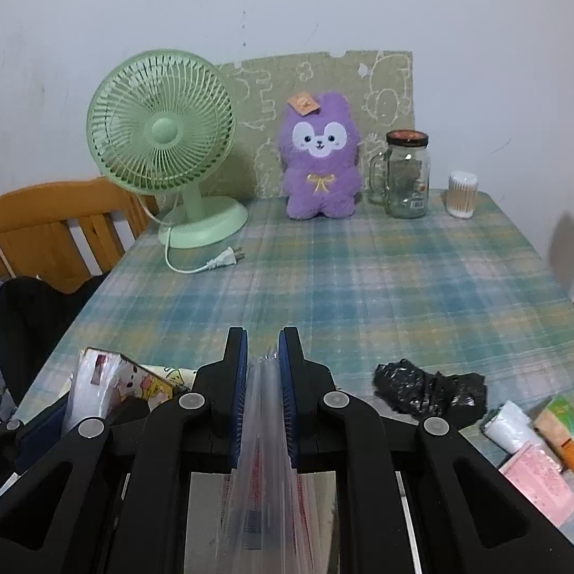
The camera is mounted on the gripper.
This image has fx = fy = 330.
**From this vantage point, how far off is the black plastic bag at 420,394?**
23.0cm.

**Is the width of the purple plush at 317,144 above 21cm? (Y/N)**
N.

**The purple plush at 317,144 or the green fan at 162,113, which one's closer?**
The green fan.

